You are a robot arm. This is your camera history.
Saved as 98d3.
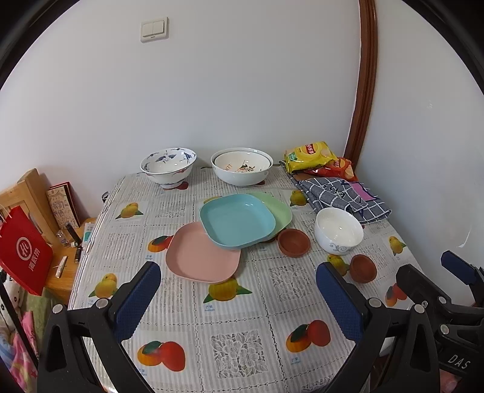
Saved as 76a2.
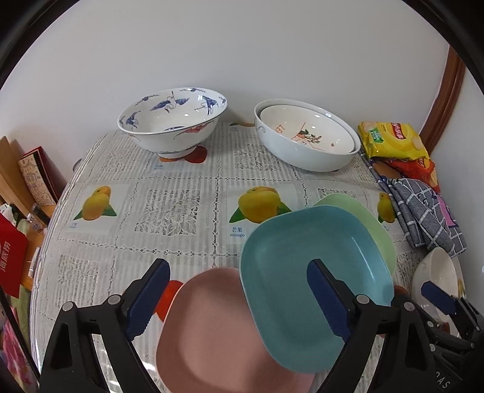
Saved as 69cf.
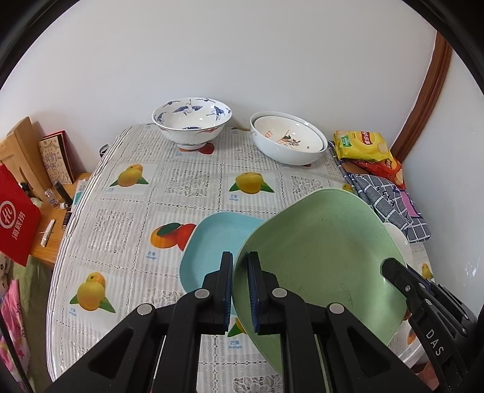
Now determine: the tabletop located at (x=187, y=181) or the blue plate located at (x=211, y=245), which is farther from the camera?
The tabletop.
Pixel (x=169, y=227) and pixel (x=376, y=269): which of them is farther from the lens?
Pixel (x=169, y=227).
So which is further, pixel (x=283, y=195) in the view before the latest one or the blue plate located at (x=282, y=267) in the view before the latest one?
Pixel (x=283, y=195) in the view before the latest one.
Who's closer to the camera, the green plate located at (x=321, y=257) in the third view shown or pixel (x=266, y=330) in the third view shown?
Pixel (x=266, y=330) in the third view shown.
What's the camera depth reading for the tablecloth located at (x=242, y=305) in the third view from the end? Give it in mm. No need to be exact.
Roughly 297 millimetres.
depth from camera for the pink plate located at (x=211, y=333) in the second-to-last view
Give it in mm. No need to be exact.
Roughly 150 millimetres.
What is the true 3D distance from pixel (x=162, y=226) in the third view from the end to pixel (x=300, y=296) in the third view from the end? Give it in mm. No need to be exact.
Roughly 349 millimetres.
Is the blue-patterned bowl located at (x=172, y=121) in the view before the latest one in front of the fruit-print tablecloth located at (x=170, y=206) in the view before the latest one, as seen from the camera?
No.
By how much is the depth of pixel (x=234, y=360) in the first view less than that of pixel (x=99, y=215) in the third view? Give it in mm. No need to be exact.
52 millimetres.
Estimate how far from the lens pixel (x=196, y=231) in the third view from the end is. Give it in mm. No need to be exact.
Roughly 409 millimetres.
